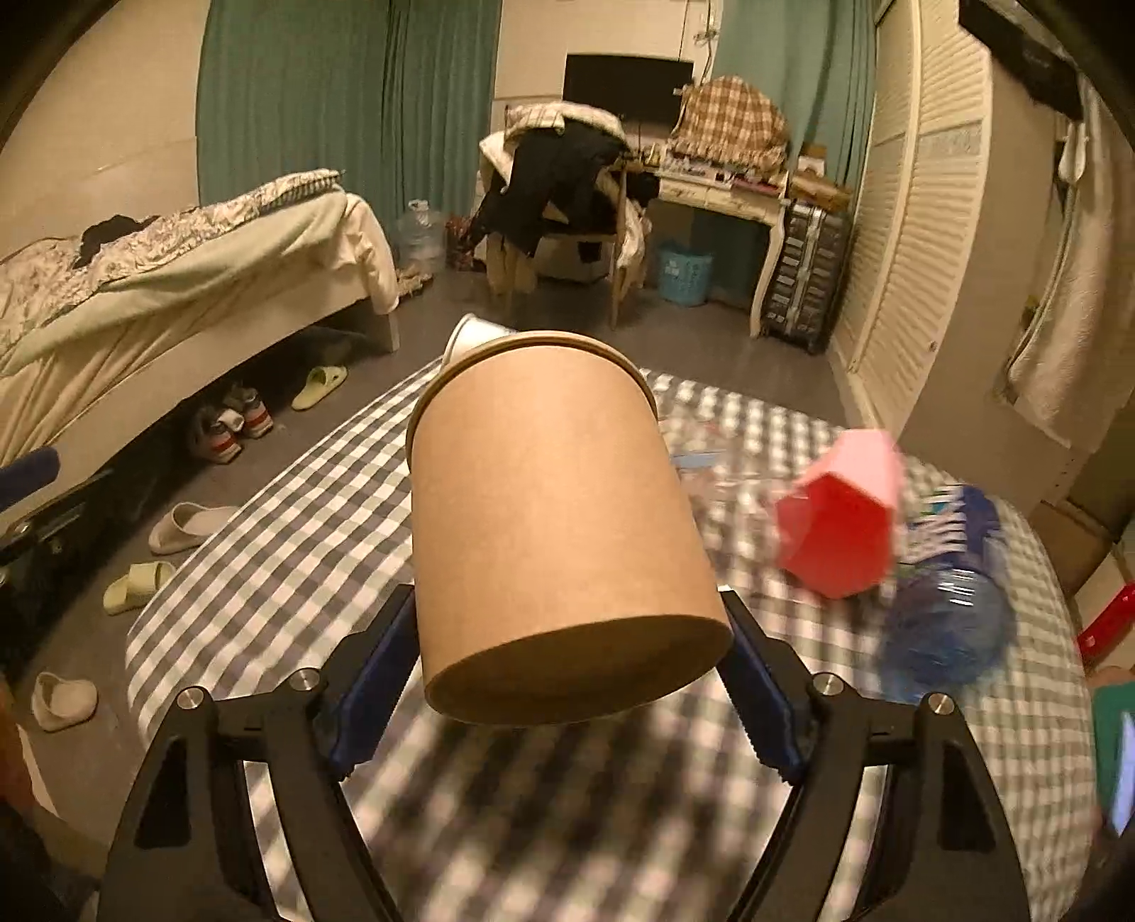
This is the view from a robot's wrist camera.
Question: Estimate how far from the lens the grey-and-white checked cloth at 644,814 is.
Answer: 0.108 m

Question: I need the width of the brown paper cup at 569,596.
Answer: 0.063 m

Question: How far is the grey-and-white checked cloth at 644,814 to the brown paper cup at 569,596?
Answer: 0.099 m

